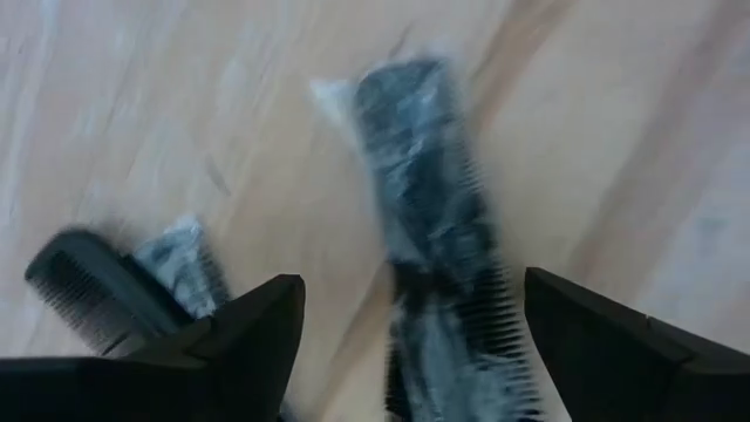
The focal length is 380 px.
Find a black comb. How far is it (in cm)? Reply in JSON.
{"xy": [102, 293], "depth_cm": 11.6}
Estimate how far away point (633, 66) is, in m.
0.099
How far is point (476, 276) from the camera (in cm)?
10.7
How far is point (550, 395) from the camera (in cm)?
10.9
